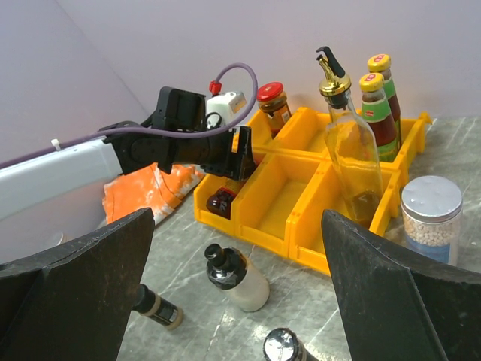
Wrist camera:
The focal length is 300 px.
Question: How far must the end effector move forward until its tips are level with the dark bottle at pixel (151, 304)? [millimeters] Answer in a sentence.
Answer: The gripper's remaining advance to be level with the dark bottle at pixel (151, 304) is 62mm.

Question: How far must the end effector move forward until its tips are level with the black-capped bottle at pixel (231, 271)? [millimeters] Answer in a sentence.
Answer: The gripper's remaining advance to be level with the black-capped bottle at pixel (231, 271) is 82mm.

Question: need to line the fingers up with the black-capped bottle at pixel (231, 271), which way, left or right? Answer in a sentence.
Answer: Relative to the end effector, the black-capped bottle at pixel (231, 271) falls on the left.

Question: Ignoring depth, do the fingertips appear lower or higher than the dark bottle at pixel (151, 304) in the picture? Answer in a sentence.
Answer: In the picture, the fingertips appear higher than the dark bottle at pixel (151, 304).

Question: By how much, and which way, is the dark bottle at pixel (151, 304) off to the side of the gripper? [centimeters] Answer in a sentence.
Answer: The left/right displacement of the dark bottle at pixel (151, 304) relative to the tool tip is 14.5cm left.

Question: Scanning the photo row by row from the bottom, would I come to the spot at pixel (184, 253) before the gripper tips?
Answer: Yes.

